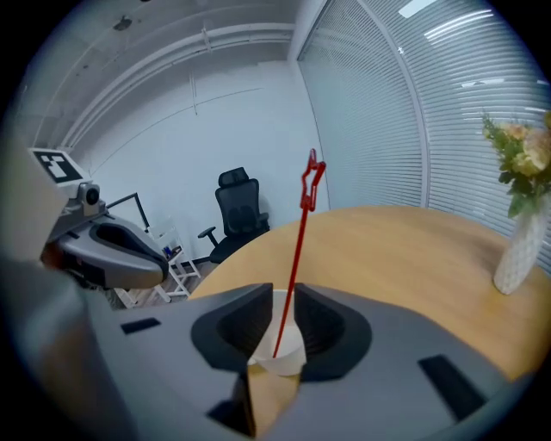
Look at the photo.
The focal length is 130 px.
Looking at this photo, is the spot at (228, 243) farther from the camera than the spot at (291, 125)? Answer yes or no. no
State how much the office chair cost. I can't tell the chair's price from the photo.
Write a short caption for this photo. Gripper at a wooden table in an office
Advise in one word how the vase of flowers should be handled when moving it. Gently
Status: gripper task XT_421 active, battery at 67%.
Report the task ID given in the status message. XT_421
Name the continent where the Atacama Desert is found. South America
